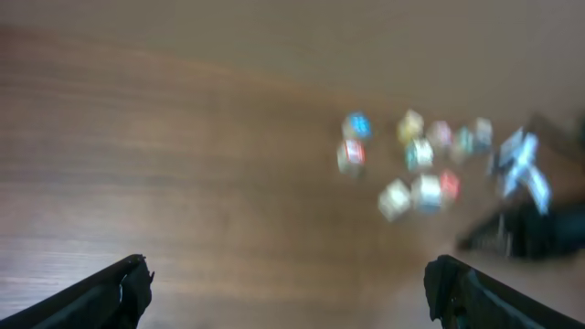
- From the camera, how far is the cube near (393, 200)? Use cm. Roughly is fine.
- I'd say 41cm.
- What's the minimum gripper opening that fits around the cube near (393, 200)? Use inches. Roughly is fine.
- Just about 2in.
